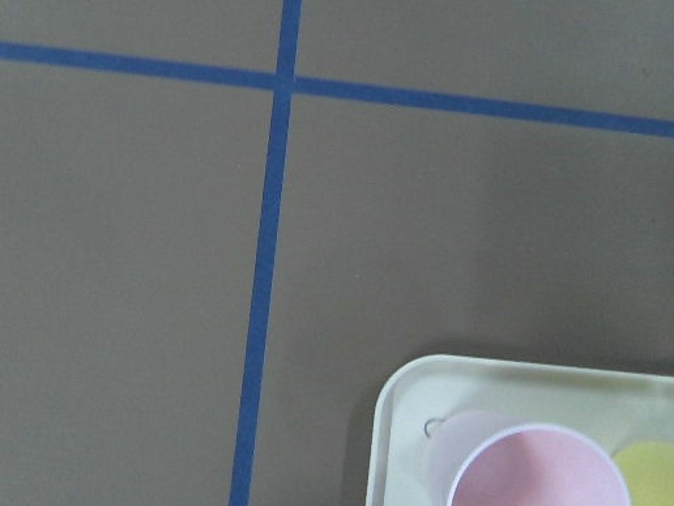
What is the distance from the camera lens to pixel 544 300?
33.8 cm

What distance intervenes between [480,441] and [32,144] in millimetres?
264

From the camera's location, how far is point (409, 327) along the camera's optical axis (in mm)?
329

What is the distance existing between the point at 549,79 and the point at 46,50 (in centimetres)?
27.6

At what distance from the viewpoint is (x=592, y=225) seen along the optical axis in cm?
34.4

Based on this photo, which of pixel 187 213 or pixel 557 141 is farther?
pixel 557 141

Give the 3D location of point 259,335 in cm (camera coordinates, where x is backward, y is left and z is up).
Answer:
(-32.1, 4.1, -4.4)

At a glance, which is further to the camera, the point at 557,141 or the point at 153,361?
the point at 557,141

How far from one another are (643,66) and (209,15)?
248mm

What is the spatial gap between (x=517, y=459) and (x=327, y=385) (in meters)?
0.11

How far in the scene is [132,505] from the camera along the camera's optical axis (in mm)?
309

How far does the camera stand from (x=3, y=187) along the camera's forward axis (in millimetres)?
312

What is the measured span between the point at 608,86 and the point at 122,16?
27.3cm

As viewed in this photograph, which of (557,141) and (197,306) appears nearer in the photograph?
(197,306)

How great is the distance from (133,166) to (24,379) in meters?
0.12

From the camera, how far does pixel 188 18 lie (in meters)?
0.33

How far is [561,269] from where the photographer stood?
1.116ft

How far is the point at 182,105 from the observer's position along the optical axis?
0.32 meters

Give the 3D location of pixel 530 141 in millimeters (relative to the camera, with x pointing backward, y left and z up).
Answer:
(-343, -109, 62)

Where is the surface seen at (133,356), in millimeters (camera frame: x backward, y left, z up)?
(-314, 106, -54)

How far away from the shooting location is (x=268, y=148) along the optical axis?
32.7 cm
